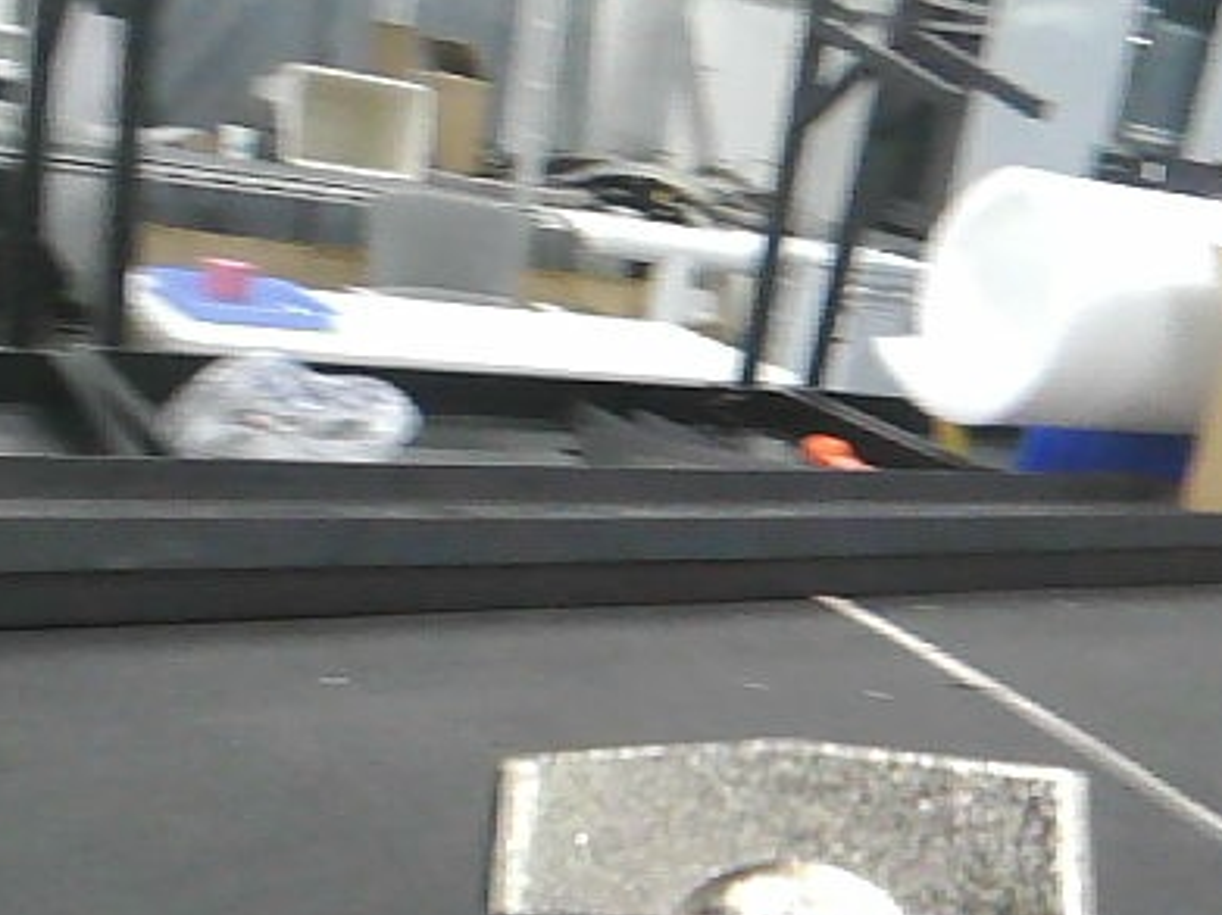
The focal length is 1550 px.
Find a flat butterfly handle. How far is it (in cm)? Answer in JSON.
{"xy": [795, 838], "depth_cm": 11.9}
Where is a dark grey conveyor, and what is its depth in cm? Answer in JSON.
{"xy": [239, 791], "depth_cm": 87.2}
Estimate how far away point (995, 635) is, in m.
1.369
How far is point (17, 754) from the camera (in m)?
0.869
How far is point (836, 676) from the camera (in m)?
1.193
